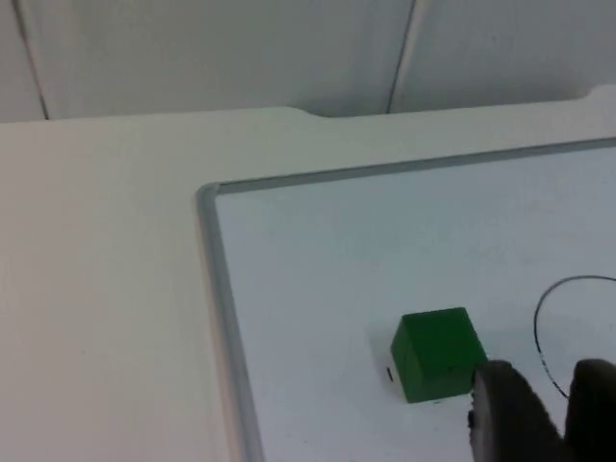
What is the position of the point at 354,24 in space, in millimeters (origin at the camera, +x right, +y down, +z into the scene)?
(46, -235, 643)

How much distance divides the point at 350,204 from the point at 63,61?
1.051ft

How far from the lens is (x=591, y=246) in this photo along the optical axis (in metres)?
0.572

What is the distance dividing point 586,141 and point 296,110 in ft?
1.100

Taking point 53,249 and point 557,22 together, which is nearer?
point 53,249

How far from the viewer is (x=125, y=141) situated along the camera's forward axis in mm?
614

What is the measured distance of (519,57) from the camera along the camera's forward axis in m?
0.731

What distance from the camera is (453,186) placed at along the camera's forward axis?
0.613 m

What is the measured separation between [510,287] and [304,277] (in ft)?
0.603

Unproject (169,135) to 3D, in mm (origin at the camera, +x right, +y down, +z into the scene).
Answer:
(-150, -113, 628)

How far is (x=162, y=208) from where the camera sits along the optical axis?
55.4 centimetres

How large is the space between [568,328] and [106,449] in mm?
375

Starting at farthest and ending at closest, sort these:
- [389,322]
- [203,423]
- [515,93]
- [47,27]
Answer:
[515,93] > [47,27] > [389,322] > [203,423]

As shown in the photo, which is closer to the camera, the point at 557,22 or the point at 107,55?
the point at 107,55

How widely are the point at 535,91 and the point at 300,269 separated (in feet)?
1.513

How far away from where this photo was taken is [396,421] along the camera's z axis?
0.431 meters

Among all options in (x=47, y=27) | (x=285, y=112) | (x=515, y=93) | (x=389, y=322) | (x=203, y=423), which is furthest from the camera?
(x=515, y=93)

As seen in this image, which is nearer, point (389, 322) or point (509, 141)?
point (389, 322)

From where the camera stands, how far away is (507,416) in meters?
0.095

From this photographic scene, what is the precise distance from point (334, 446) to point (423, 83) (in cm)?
47.7

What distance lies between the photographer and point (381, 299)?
1.653 ft

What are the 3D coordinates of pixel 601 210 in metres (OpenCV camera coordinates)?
(0.296, -0.032, 0.610)

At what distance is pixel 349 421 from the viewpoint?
42.8cm
